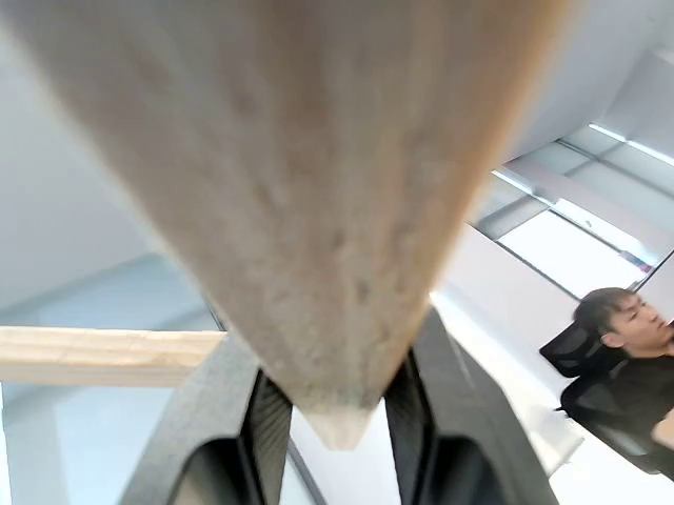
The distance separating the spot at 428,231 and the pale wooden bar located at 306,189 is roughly 17 millimetres.
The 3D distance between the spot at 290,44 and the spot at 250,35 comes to 4 millimetres.
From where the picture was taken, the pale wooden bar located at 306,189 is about 38 millimetres away.
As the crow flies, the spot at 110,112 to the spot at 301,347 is 43 millimetres.
